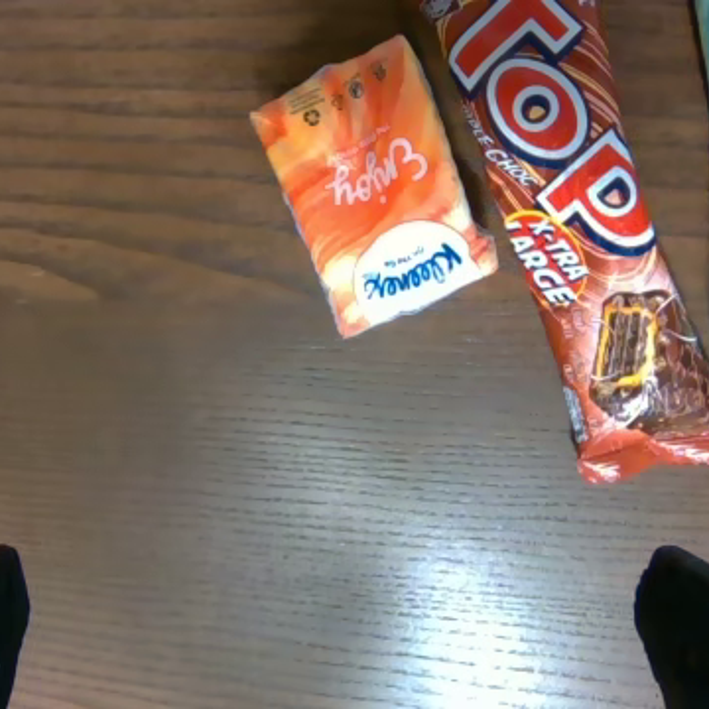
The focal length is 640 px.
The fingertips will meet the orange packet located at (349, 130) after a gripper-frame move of 0.6cm to the right, 4.9cm up and 12.2cm forward.
